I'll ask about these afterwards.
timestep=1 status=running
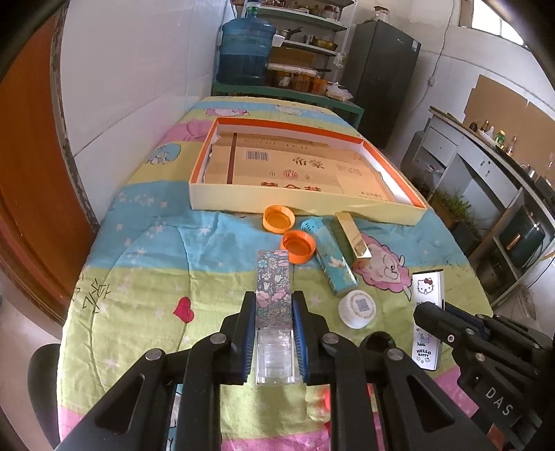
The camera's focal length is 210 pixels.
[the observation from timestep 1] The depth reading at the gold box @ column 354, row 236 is 197 mm.
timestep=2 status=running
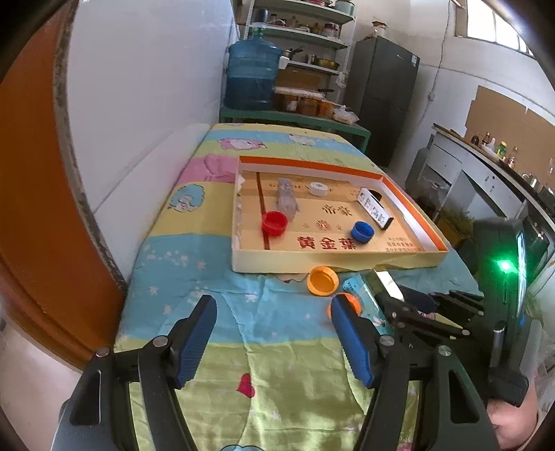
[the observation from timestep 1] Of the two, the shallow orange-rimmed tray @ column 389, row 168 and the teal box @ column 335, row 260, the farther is the shallow orange-rimmed tray.
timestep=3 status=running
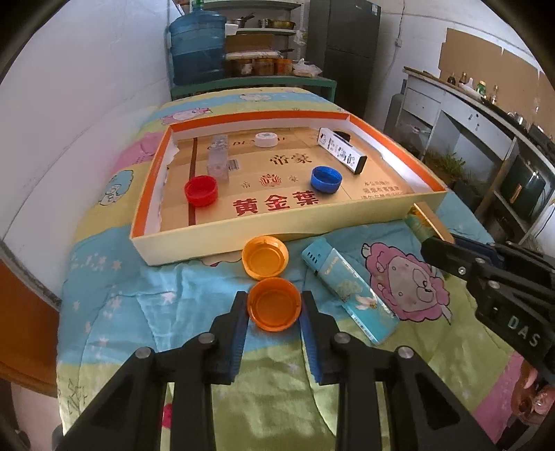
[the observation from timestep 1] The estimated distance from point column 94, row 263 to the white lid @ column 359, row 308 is 231 mm.
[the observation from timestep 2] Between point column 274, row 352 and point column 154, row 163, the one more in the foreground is point column 274, row 352.
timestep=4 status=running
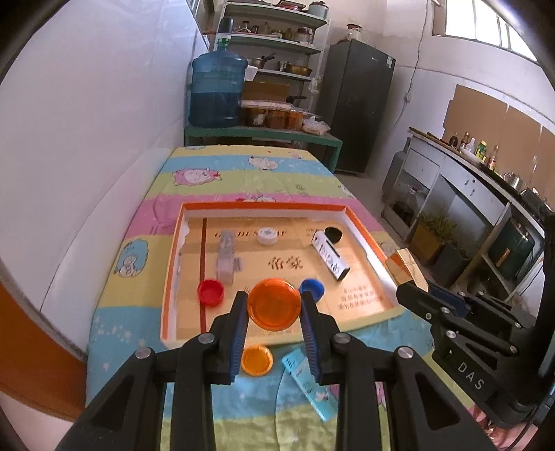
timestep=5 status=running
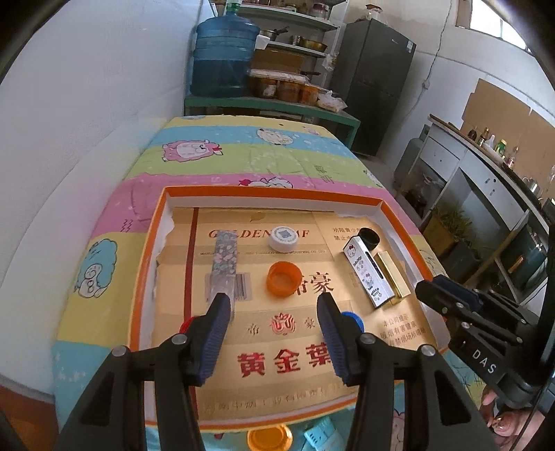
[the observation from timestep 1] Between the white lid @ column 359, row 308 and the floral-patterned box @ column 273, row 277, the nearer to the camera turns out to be the floral-patterned box.
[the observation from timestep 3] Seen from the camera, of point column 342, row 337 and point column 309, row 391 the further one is point column 309, row 391.
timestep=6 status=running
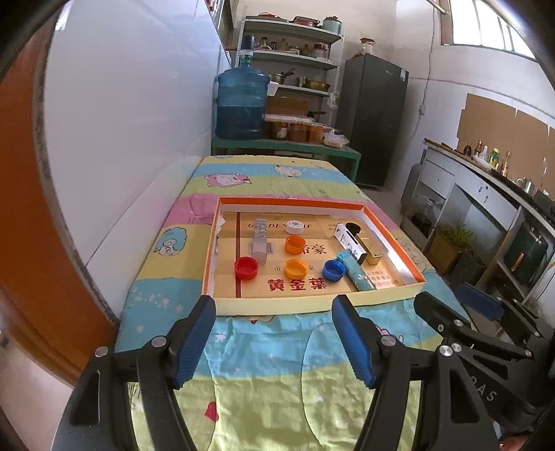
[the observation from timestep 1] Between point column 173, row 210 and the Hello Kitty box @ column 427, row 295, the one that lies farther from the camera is point column 173, row 210.
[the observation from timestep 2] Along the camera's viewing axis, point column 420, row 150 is 1433 mm out.
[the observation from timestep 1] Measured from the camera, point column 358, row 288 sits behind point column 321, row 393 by 62 mm.
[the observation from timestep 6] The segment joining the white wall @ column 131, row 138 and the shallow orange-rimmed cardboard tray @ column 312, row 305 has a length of 318 mm.
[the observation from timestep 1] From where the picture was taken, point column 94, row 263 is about 141 mm away.
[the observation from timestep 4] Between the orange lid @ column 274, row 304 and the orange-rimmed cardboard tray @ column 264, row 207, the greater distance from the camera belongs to the orange-rimmed cardboard tray.
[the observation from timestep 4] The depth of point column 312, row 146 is 2190 mm.
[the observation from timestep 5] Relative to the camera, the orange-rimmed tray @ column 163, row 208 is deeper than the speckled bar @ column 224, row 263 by 38 mm.
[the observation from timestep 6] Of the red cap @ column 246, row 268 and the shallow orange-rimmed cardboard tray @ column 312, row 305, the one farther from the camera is the red cap.
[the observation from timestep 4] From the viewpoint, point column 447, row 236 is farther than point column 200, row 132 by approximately 179 mm.
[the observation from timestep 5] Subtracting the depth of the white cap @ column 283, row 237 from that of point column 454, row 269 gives 692 mm.
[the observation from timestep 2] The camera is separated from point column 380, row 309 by 182 mm.
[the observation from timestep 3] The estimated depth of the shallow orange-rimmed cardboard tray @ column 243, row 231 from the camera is 137 mm.
